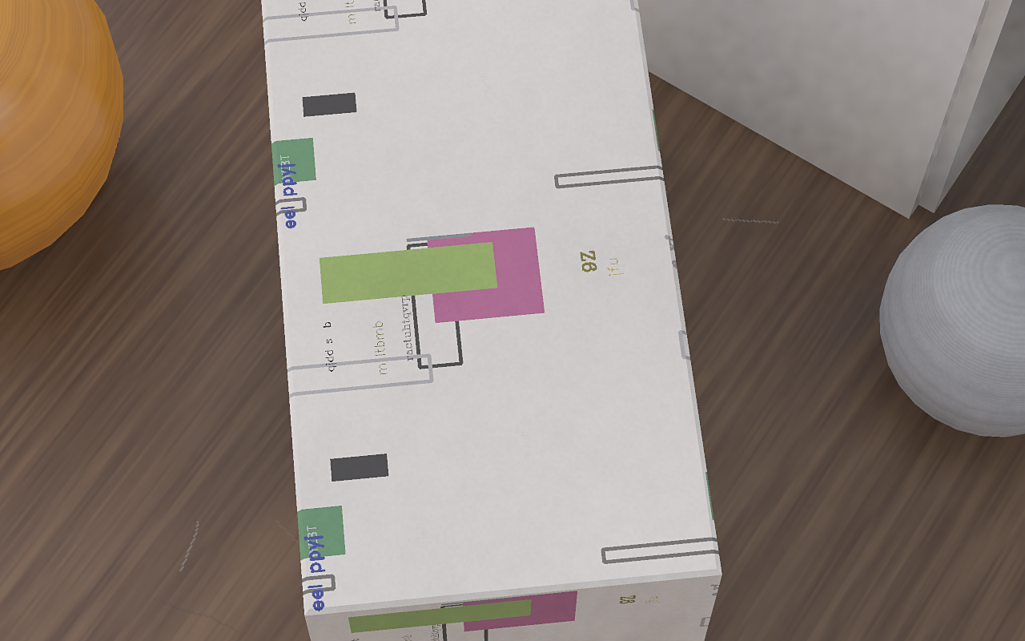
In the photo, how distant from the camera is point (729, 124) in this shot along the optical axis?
18.75 inches

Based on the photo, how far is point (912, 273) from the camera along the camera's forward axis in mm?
425

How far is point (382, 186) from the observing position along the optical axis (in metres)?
0.391

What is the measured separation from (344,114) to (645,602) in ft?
0.315

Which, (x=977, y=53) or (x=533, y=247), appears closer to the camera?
(x=533, y=247)

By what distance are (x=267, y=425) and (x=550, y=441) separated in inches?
3.67

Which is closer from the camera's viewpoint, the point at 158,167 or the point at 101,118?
the point at 101,118

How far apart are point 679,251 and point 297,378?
113 millimetres

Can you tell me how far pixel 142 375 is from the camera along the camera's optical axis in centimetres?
45.3

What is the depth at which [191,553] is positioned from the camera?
0.438 meters

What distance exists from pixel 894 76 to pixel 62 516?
17.4 centimetres

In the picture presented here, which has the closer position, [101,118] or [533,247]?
[533,247]

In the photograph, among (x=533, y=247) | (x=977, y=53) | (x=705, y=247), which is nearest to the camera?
(x=533, y=247)

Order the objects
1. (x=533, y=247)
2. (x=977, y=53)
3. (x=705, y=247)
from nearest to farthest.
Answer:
1. (x=533, y=247)
2. (x=977, y=53)
3. (x=705, y=247)

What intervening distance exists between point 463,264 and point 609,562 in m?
0.056

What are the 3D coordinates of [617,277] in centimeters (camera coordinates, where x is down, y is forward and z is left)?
(-0.7, 38.4, -1.7)

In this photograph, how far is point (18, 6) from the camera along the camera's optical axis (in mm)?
418

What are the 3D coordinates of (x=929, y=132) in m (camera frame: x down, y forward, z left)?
(-0.035, 0.437, -0.077)

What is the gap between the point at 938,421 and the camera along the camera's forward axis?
435mm

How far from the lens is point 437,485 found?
1.211ft

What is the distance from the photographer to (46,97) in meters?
0.418

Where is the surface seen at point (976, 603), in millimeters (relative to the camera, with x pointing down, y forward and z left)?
(52, 435, -86)

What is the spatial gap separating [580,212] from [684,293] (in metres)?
0.076
